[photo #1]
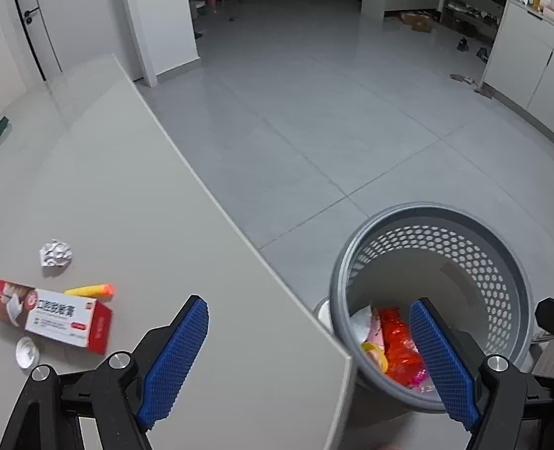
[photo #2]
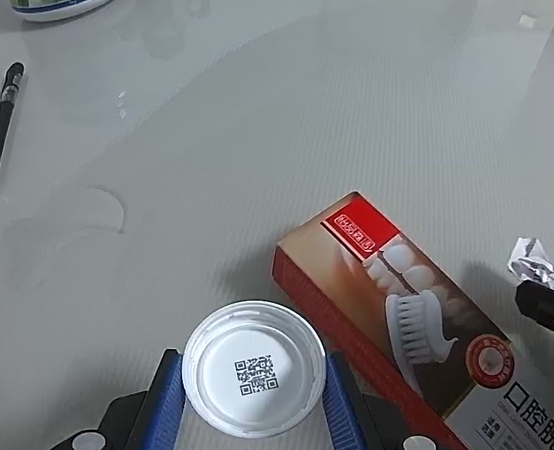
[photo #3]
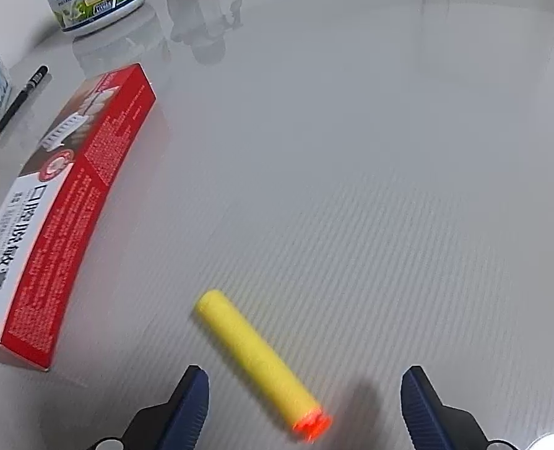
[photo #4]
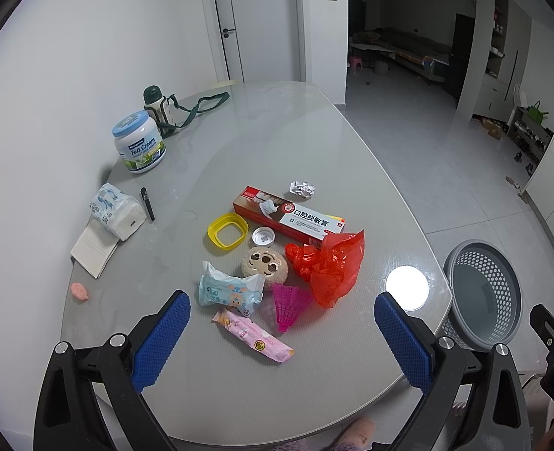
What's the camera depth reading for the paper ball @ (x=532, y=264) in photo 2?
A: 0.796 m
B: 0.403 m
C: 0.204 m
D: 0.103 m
C
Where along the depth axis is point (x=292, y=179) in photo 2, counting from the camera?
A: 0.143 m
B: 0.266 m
B
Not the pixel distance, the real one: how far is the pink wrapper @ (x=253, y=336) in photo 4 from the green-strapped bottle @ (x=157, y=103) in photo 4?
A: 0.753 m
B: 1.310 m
A
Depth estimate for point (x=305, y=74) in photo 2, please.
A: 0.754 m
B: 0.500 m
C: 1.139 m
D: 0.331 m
D
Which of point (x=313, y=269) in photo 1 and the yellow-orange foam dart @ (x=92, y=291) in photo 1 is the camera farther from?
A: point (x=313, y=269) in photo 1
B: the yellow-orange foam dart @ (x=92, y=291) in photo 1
A
